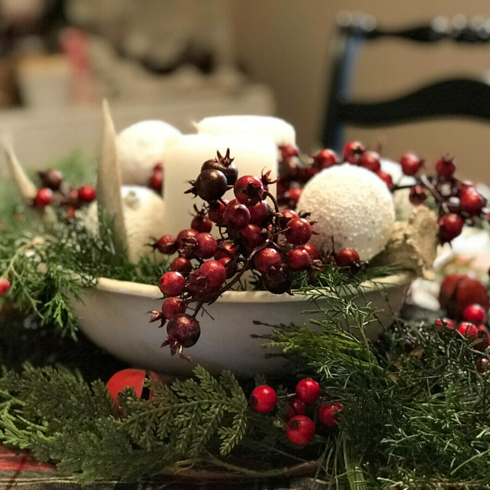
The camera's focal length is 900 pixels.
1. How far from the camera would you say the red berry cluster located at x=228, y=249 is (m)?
I'd estimate 0.562 m.
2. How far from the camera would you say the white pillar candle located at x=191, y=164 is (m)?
I'd estimate 0.639 m.
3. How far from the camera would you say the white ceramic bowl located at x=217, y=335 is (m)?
I'd estimate 0.604 m.
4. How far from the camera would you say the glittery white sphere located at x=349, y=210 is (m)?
I'd estimate 0.633 m.
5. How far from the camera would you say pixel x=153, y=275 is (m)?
I'd estimate 0.643 m.
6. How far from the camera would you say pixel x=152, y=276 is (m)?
I'd estimate 0.639 m.
